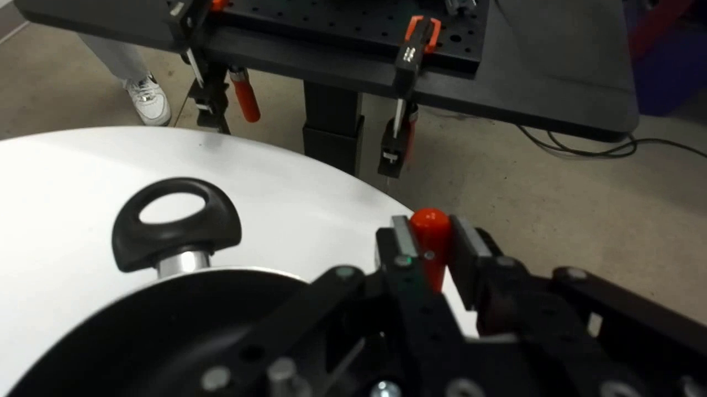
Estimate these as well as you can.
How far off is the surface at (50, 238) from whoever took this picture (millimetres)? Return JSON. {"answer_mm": 376}
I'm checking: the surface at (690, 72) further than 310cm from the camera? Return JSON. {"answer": false}
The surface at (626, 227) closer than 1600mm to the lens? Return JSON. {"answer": true}
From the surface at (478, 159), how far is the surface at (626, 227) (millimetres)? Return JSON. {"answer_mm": 491}
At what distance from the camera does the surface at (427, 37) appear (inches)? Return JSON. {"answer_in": 14.1}
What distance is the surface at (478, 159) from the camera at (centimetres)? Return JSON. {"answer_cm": 137.8}
